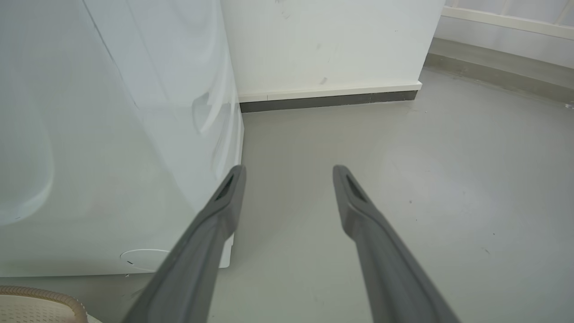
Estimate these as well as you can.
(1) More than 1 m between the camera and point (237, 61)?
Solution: No.
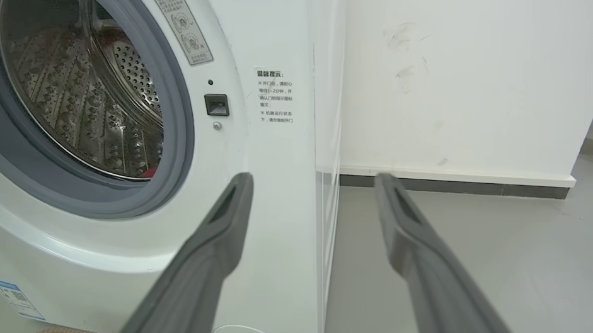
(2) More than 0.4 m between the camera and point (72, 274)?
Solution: Yes.
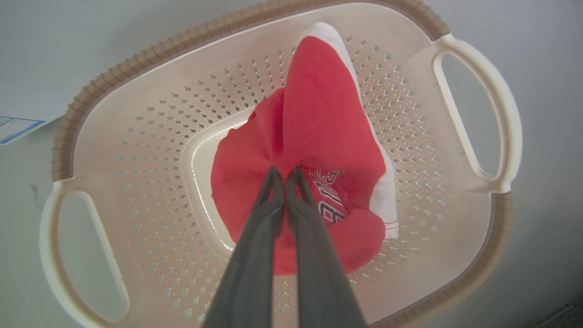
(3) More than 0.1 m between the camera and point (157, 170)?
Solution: Yes.
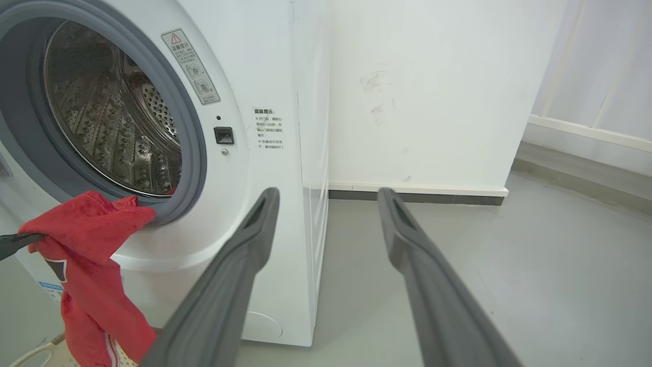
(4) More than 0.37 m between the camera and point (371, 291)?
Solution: Yes.
